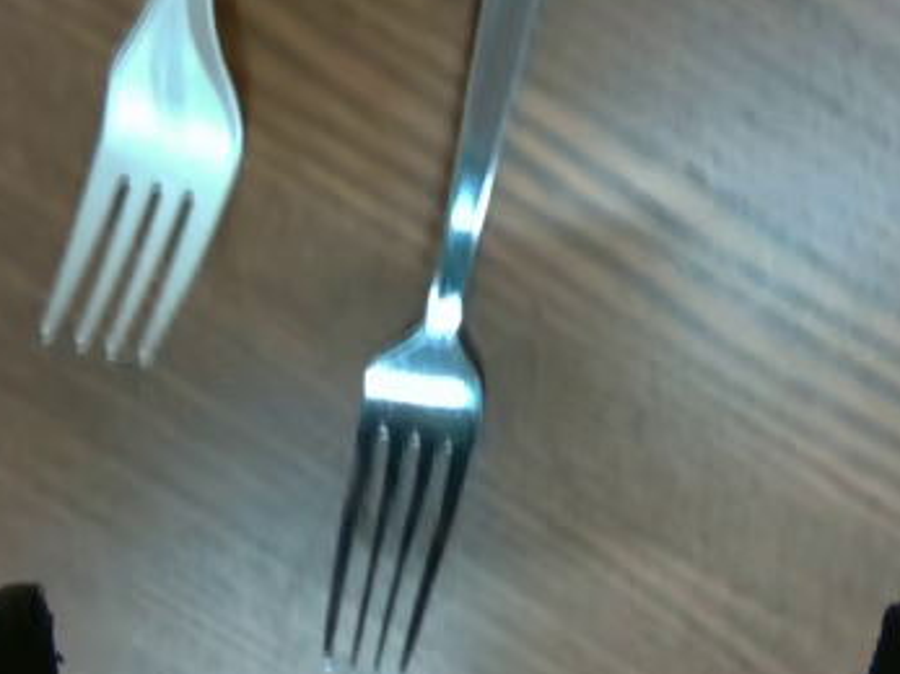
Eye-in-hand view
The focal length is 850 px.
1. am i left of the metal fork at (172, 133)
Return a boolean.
false
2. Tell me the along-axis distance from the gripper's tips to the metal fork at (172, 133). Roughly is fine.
9 centimeters from the fingertips.
